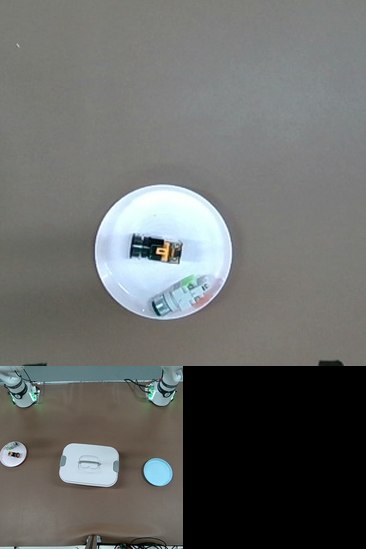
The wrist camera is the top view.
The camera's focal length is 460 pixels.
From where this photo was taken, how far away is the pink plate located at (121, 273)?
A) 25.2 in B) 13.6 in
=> A) 25.2 in
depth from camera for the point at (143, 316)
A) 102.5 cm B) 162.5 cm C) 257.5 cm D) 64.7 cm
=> D) 64.7 cm
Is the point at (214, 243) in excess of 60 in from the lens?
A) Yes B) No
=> B) No
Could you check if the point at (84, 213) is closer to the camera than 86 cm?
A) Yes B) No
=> A) Yes
